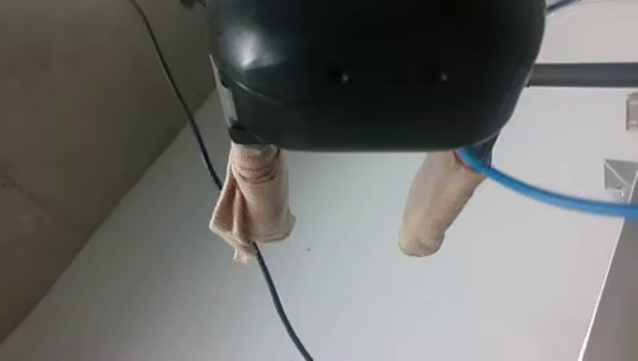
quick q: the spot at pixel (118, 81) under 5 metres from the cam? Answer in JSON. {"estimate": true}
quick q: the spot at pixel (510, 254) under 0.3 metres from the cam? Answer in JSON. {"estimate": false}
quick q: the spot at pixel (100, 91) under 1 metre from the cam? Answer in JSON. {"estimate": false}
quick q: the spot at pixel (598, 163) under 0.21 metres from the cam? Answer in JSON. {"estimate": false}
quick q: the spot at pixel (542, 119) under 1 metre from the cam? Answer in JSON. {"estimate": true}
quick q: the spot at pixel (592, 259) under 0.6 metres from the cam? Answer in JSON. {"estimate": true}
